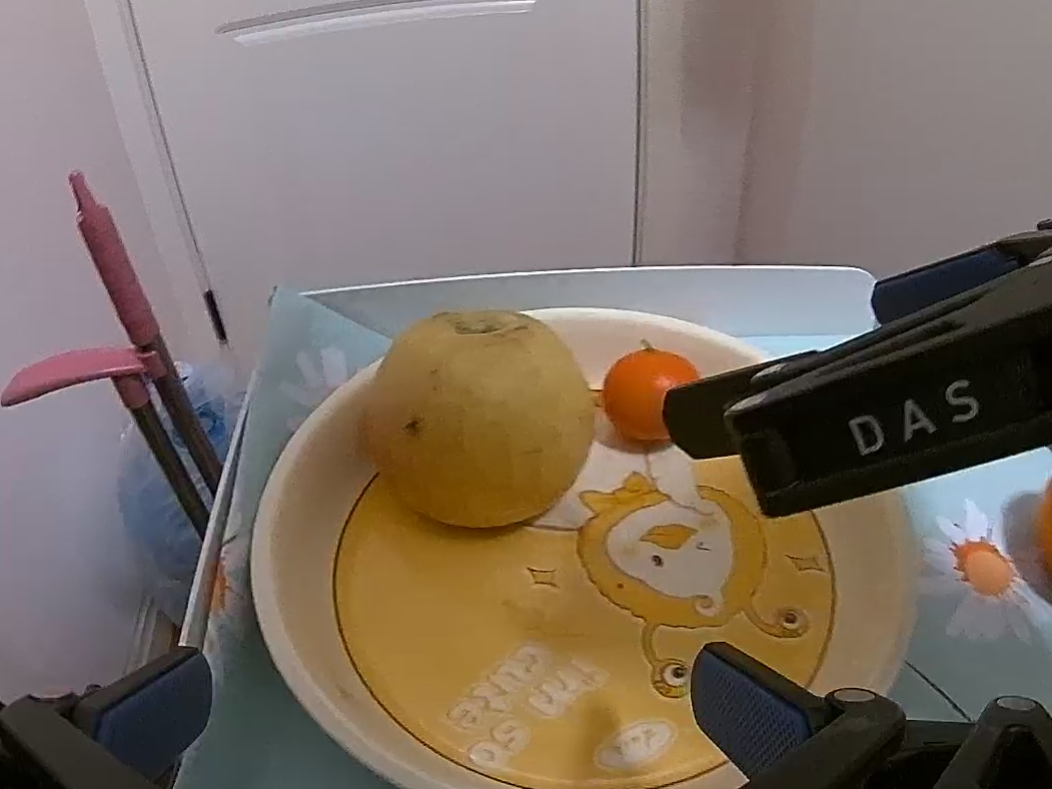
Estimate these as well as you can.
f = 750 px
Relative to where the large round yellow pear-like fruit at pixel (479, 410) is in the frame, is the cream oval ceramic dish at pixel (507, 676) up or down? down
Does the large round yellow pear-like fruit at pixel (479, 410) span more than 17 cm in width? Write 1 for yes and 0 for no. 0
